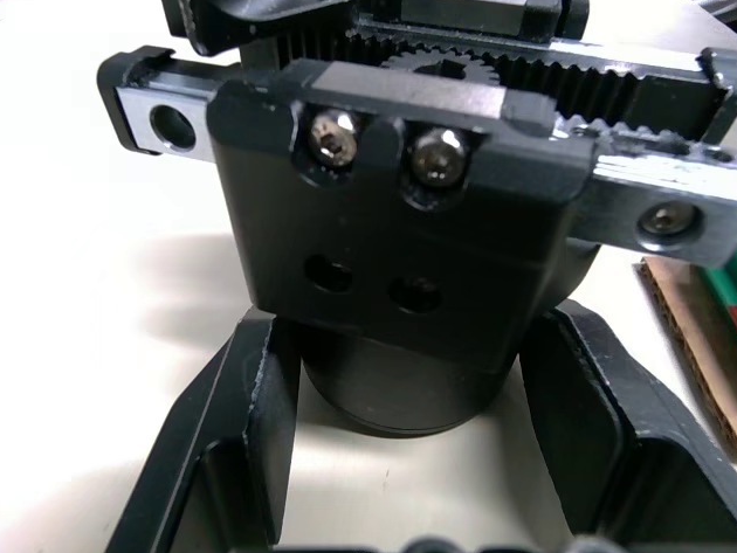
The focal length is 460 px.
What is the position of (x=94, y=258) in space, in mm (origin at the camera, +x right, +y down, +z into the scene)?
(-70, -4, 117)

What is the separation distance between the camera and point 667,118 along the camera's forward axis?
0.215 ft

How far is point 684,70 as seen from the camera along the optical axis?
6.4 centimetres

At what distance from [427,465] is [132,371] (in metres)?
0.063

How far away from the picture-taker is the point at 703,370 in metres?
0.096

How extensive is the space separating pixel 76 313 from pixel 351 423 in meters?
0.068

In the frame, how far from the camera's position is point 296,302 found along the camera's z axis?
63mm

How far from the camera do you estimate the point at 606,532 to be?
0.065m

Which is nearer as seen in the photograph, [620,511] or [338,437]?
[620,511]

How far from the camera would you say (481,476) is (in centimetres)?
8.4

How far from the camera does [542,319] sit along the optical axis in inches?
3.01

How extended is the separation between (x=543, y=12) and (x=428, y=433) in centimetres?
7.3

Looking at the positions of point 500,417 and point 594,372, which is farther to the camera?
point 500,417

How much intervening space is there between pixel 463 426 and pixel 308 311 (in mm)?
45

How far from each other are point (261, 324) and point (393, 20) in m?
0.051

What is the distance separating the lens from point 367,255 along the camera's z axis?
5.6cm

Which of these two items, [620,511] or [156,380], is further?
[156,380]

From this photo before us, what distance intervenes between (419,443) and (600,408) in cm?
3.7

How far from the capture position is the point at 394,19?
0.228ft

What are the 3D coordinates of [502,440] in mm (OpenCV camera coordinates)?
(26, 32, 89)

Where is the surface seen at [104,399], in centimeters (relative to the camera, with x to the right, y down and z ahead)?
(-5.2, 2.4, 9.1)
